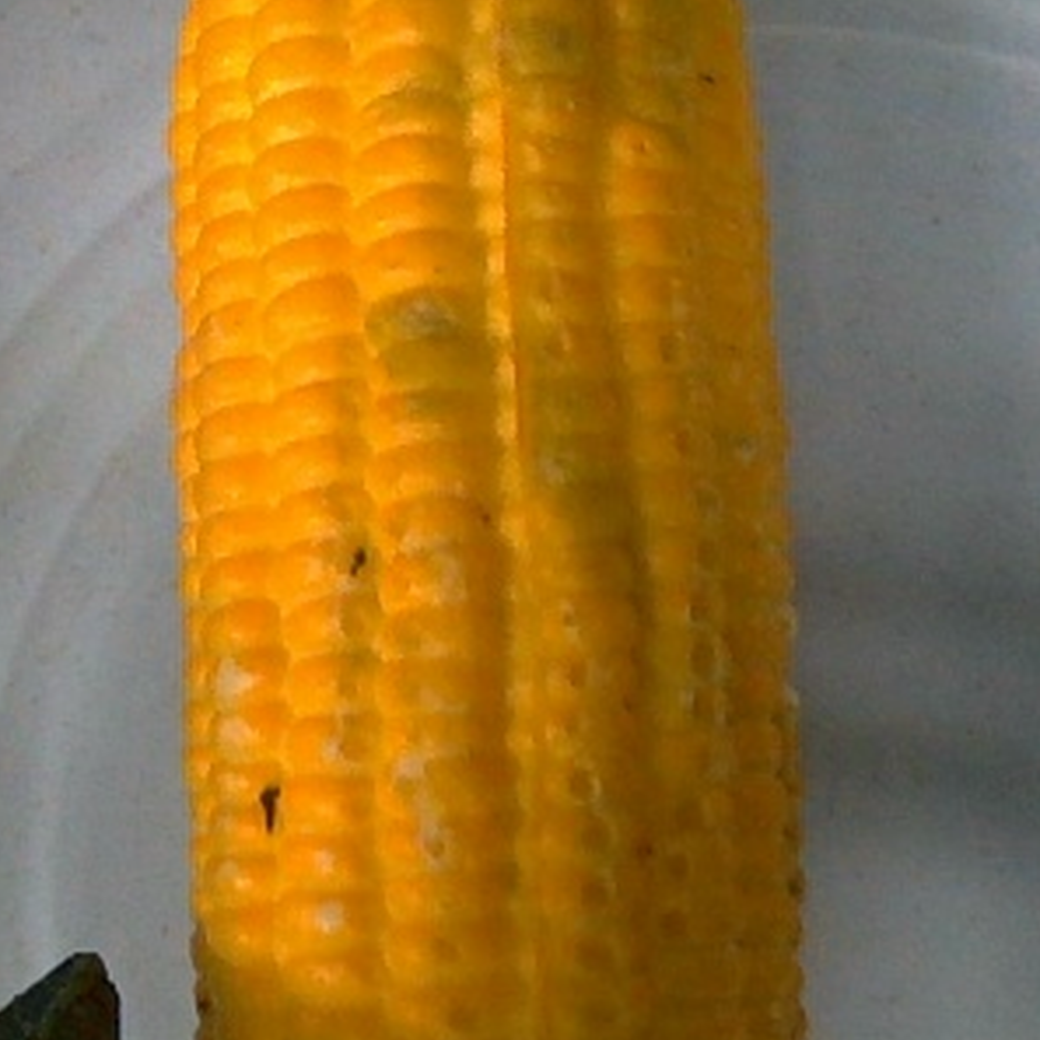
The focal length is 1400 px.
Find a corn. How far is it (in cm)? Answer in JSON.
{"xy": [491, 761], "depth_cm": 8.9}
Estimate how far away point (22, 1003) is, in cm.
9.1
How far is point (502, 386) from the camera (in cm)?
9.2
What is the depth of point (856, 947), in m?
0.130
